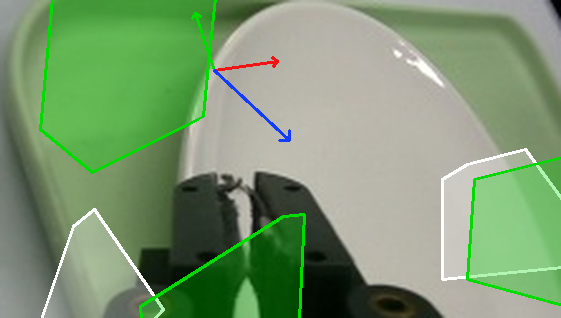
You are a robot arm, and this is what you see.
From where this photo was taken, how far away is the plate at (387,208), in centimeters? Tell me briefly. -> Approximately 22.3 cm.
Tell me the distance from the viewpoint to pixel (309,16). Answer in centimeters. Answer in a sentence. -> It's about 20.8 cm away.
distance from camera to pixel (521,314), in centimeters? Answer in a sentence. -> Pixel (521,314) sits about 25.1 cm away.
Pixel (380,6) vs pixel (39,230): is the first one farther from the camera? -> yes
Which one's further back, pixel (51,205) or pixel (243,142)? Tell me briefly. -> Looks like pixel (243,142).
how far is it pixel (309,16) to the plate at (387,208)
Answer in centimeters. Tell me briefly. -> Best guess: 8.0 cm.
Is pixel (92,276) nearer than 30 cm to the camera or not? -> yes
